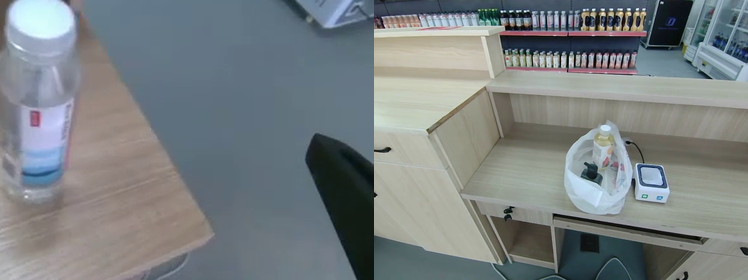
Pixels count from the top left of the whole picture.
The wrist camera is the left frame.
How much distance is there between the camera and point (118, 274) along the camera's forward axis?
358mm

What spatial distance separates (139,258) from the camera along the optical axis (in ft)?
1.228

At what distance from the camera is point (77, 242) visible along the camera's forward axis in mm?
361

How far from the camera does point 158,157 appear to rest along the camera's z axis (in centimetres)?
44.7

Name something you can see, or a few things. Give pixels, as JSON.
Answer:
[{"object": "clear white-capped plastic bottle", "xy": [36, 105]}]

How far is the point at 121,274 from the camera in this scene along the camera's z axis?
0.359 metres
